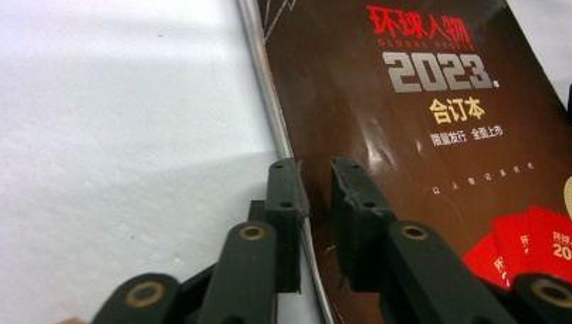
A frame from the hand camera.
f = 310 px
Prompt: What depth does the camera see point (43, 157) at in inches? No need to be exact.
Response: Approximately 3 in.

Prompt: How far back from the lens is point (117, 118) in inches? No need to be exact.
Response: Approximately 4 in.

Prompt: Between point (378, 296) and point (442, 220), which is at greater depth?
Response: Point (442, 220).

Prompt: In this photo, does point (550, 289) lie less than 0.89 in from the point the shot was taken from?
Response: No.

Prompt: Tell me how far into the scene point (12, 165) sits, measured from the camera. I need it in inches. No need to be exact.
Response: Approximately 3 in.

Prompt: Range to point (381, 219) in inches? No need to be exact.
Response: Approximately 3 in.

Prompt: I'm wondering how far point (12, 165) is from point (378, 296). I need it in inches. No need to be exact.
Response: Approximately 4 in.

